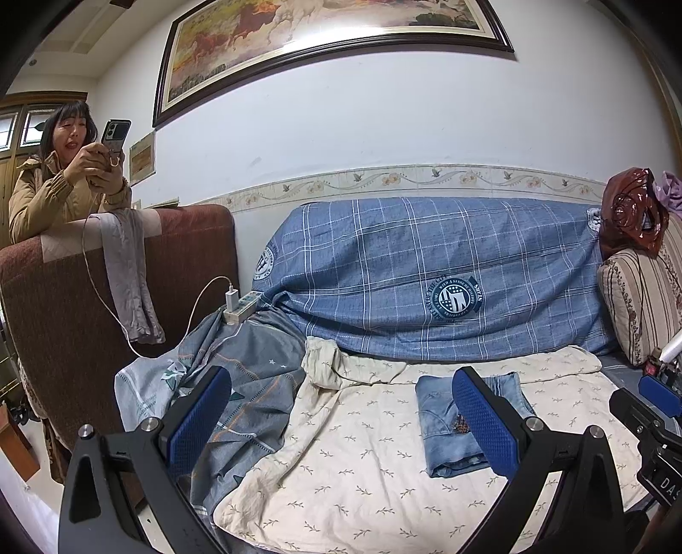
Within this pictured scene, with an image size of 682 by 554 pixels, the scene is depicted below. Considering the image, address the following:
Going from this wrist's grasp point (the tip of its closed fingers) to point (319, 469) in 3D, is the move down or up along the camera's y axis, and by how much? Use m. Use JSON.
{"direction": "down", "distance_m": 0.267}

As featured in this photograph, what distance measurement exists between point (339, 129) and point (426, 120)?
1.156ft

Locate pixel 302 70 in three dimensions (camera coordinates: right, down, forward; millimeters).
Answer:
(-167, -999, 855)

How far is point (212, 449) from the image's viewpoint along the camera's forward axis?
1.072 ft

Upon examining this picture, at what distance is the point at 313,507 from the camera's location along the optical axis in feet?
0.961

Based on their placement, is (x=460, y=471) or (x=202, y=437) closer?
(x=202, y=437)

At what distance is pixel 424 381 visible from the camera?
1.643ft

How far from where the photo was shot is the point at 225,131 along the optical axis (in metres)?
1.019

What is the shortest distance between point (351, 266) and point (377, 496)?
580 millimetres

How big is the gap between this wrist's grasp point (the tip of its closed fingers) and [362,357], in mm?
574

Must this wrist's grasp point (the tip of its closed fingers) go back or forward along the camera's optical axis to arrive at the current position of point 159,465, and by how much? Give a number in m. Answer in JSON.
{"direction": "back", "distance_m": 0.083}

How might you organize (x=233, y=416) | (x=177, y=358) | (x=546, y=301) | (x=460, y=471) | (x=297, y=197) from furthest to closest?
(x=297, y=197) > (x=546, y=301) > (x=177, y=358) > (x=233, y=416) > (x=460, y=471)

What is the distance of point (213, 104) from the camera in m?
0.985

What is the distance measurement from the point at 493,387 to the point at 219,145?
142.2 cm

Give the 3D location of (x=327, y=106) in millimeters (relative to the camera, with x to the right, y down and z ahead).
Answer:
(-51, -780, 894)

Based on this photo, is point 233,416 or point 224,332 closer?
point 233,416

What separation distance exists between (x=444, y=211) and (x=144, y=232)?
2.989 ft

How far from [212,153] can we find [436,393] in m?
1.361

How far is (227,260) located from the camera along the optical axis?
109.6 cm

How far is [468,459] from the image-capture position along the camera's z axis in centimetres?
30.3

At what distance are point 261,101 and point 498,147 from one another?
3.459ft

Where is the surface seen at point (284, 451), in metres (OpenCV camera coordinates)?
(-0.099, 0.284, 0.396)

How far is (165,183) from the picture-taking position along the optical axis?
1.183 metres

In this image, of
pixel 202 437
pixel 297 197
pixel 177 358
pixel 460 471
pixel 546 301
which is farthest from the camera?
pixel 297 197

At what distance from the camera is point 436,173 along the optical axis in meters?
0.872

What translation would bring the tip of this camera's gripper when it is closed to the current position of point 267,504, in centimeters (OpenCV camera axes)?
(-11.1, 29.3, 16.1)

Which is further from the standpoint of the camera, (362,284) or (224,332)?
(362,284)
